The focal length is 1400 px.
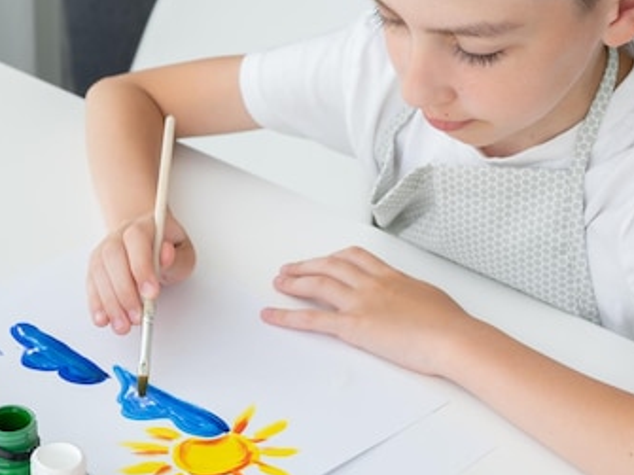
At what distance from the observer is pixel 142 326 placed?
0.95 meters

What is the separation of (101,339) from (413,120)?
0.42 m

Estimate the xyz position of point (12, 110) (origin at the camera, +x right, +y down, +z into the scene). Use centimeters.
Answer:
(-28, -12, 126)

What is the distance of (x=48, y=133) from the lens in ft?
4.04

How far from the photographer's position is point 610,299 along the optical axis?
1139mm

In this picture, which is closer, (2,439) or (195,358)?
(2,439)

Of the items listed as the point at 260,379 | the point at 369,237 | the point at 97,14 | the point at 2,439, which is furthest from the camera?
the point at 97,14

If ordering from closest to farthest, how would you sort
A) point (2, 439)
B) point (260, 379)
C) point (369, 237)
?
point (2, 439)
point (260, 379)
point (369, 237)

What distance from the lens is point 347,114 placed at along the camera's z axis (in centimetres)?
130

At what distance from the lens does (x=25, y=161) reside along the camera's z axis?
46.6 inches

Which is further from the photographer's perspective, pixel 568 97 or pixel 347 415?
pixel 568 97

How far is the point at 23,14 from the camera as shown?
2465 mm

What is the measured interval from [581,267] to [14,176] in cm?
47

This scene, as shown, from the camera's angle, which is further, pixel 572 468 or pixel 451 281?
pixel 451 281

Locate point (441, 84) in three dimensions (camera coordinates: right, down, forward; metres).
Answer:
(0.09, -0.11, 1.02)

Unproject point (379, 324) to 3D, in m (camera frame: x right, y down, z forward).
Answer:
(0.04, 0.06, 0.97)

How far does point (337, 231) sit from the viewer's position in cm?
112

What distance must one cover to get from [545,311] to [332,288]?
16 cm

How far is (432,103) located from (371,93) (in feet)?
0.83

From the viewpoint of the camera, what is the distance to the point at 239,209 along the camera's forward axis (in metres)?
1.14

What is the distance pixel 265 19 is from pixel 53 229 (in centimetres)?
57

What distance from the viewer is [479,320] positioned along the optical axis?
0.97m

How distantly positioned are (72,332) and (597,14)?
442mm
